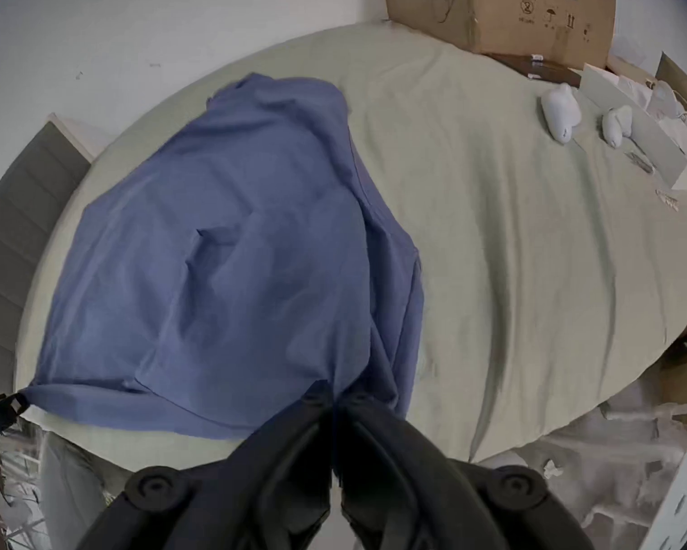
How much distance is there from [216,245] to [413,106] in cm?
28.7

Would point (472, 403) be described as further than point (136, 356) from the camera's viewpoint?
No

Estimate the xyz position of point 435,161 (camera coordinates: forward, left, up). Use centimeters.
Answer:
(22.5, -9.1, 11.0)

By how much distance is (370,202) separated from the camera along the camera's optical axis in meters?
0.20

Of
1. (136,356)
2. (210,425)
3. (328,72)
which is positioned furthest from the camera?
(328,72)

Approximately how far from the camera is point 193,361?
0.563 ft

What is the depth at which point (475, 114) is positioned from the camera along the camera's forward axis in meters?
0.25

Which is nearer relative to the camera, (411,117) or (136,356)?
(136,356)

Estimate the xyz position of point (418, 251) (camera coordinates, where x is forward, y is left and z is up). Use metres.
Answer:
(0.185, -0.056, 0.017)

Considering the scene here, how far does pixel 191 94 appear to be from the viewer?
594 millimetres

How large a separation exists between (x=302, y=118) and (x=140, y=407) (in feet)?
1.14

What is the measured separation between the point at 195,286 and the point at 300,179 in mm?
138

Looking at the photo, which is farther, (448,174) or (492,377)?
(448,174)

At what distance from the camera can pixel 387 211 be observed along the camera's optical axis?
20.4 cm

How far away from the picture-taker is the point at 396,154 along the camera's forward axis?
0.779ft

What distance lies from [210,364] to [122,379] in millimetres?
120

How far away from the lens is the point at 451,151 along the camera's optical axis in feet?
0.75

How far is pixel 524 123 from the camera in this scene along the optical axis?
23.5 cm

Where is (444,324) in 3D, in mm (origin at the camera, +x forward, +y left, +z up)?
(159, -66, -32)

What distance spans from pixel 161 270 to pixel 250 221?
0.11 meters

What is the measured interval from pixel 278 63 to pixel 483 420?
77.8 centimetres

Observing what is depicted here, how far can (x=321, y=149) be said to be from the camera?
245 millimetres

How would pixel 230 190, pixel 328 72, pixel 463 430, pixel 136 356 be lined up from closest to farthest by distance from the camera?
pixel 463 430 → pixel 136 356 → pixel 230 190 → pixel 328 72
